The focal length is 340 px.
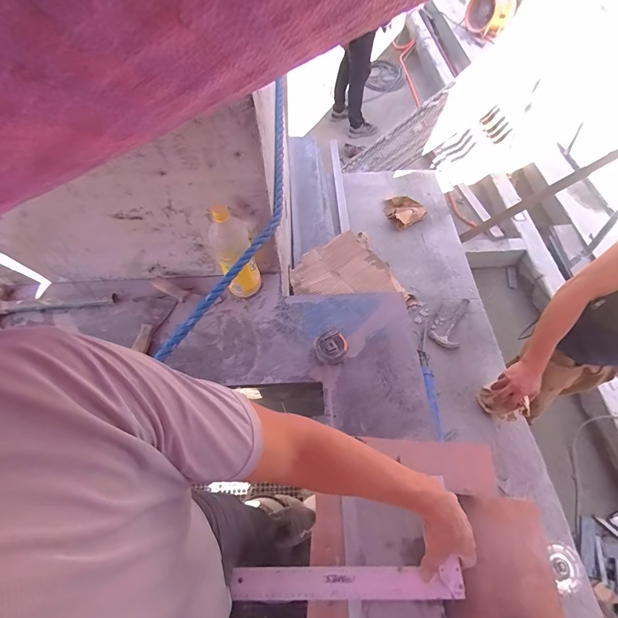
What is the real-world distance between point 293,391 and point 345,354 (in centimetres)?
16.1

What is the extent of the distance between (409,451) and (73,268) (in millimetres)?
915

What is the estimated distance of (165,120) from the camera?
20.4cm

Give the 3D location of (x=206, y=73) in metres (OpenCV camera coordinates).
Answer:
(-0.052, -0.119, 0.172)

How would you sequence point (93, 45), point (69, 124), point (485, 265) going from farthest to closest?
1. point (485, 265)
2. point (69, 124)
3. point (93, 45)

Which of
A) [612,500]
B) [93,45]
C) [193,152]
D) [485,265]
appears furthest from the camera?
[485,265]

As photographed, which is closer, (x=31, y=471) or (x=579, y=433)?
(x=31, y=471)

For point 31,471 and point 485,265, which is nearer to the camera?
point 31,471

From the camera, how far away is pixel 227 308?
2.827 feet

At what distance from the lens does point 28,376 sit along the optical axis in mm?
180

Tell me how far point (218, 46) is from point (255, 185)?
53.8 centimetres

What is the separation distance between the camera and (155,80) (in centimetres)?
15.7

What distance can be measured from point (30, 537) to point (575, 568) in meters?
1.20

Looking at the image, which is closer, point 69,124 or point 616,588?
point 69,124

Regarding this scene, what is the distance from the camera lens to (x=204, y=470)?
0.923 feet

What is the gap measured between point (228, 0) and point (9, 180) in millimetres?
143

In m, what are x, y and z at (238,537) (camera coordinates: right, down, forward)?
(-0.128, 0.415, 0.617)

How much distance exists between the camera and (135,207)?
707mm

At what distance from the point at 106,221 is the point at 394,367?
706 millimetres

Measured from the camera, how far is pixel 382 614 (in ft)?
1.67

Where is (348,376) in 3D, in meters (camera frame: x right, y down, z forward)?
(0.087, 0.150, 0.749)

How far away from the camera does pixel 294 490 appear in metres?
1.70

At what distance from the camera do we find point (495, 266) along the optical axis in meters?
2.35
